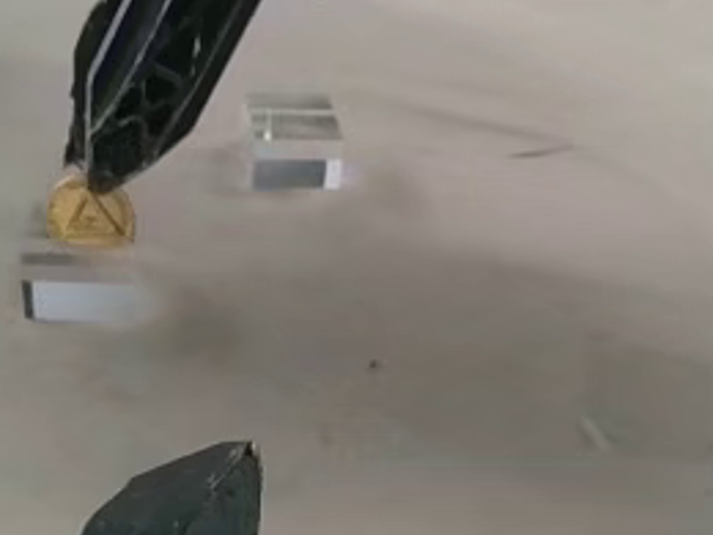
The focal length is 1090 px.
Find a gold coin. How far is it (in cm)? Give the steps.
Location: (83, 218)
Edge pixels: (47, 208), (133, 208)
Size in pixels = 133 - 47 = 86 px
Actual size: about 2.1 cm
Depth = focal length * actual size / size in pixels = 1090 * 2.1 / 86 = 26.6 cm
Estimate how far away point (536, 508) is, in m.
0.251
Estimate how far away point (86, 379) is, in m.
0.260
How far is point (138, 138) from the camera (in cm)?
25.6
